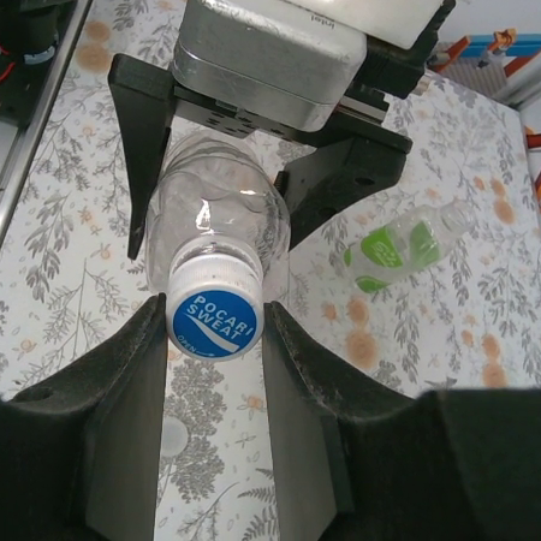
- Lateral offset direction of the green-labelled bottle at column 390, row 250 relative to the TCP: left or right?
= right
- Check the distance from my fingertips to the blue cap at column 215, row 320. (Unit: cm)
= 1.5
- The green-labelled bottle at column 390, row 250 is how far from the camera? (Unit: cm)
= 46.1
